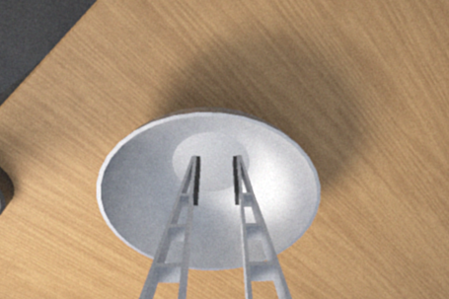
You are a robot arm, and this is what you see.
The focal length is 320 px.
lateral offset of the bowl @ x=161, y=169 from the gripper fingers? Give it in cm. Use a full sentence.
Lining my fingers up with the bowl takes a sideways move of 5.7 cm to the left.
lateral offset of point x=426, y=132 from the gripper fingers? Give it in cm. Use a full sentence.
Lining my fingers up with point x=426, y=132 takes a sideways move of 19.9 cm to the right.
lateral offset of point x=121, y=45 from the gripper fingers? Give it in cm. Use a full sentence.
Lining my fingers up with point x=121, y=45 takes a sideways move of 7.7 cm to the left.
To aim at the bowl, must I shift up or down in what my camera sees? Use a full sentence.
Going by the hand-eye camera, the hand must shift toward the bowl down.
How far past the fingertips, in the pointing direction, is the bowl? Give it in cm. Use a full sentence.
Only counting the approach direction, the bowl is forward of the fingertip plane by 11.2 cm.
